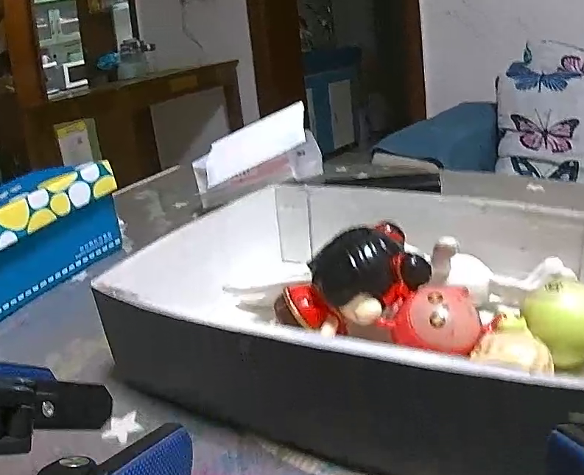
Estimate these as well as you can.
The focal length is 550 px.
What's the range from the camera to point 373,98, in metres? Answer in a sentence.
Point 373,98 appears at a camera distance of 3.793 metres.
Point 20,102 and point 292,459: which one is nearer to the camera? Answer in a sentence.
Looking at point 20,102 and point 292,459, the camera sits closer to point 292,459.
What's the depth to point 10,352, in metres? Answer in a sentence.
The distance from the camera to point 10,352 is 0.399 metres.
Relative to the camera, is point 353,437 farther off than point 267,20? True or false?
false
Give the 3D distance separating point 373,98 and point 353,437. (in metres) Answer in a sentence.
The Euclidean distance from point 373,98 to point 353,437 measures 3.763 metres.
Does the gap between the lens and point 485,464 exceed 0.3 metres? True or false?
false
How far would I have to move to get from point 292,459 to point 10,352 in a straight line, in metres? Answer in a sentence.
The straight-line distance between point 292,459 and point 10,352 is 0.274 metres.
